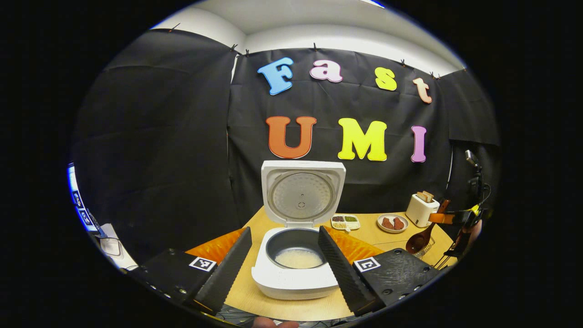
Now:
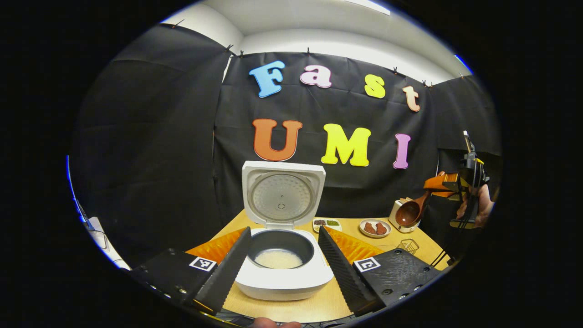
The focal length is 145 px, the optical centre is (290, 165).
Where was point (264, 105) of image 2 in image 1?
[276, 102]
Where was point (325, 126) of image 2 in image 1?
[340, 121]
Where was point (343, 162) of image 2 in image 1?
[361, 157]
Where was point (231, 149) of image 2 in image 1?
[245, 148]
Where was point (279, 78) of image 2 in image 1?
[289, 75]
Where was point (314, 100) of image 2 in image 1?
[326, 95]
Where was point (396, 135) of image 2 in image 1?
[412, 128]
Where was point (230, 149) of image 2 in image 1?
[245, 149]
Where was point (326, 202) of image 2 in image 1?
[347, 198]
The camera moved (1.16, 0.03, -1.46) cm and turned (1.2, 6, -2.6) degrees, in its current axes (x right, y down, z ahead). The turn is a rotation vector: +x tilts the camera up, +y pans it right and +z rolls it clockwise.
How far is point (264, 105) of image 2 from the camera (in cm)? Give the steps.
Match in image 1: (276, 102)
Lens distortion: too large to triangulate
Depth: about 85.7 cm
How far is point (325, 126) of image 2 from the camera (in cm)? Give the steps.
Match in image 1: (340, 121)
Lens distortion: too large to triangulate
Depth: about 85.7 cm
